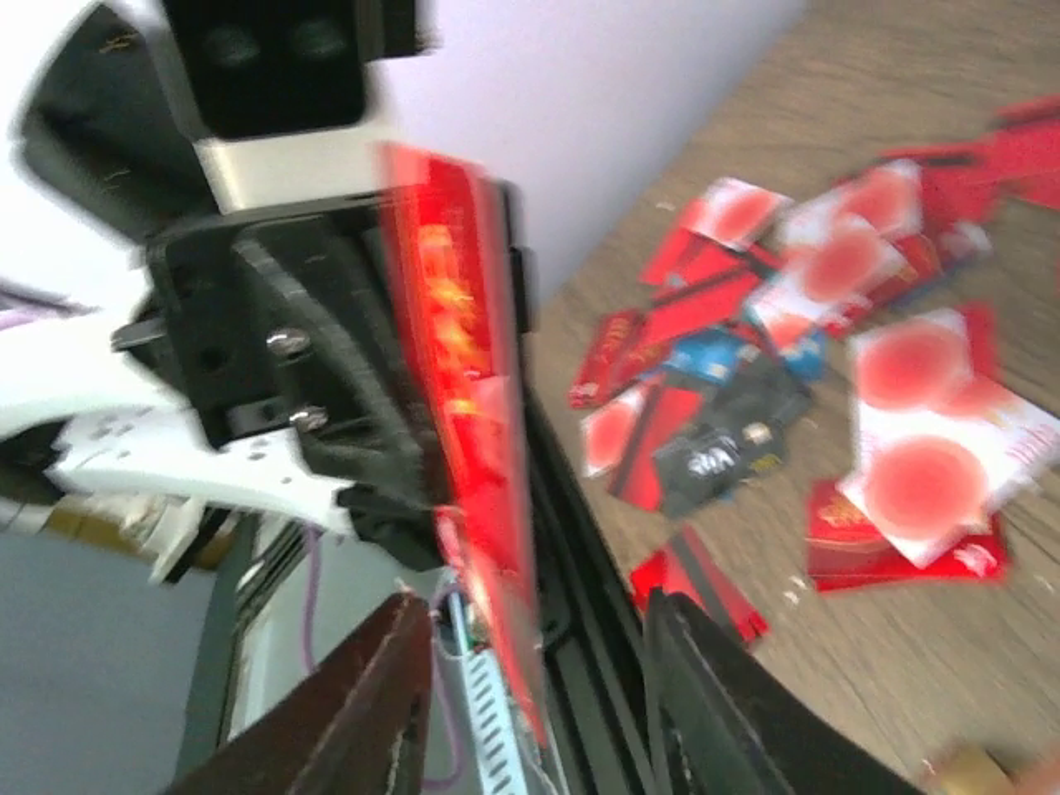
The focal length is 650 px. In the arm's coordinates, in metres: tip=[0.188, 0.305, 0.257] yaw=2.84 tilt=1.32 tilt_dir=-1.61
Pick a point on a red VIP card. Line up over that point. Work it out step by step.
Red VIP card: pixel (683, 567)
Where the gripper would land: below the picture
Error right in the picture ≈ -0.120 m
Error up in the picture ≈ 0.158 m
Picture right, in the arm's axes = (cos(yaw), sin(yaw)) = (cos(2.84), sin(2.84)) = (-0.955, 0.297)
Picture up, in the arm's axes = (-sin(yaw), cos(yaw)) = (-0.297, -0.955)
Move = error right × picture right + error up × picture up = -0.120 × (-0.955, 0.297) + 0.158 × (-0.297, -0.955) = (0.068, -0.187) m
Target = tip + move = (0.188, 0.305) + (0.068, -0.187) = (0.256, 0.118) m
Distance to move = √(0.068² + (-0.187)²) = 0.199 m
Lined up before moving (within 0.02 m)? 0.199 ≥ 0.02, so no
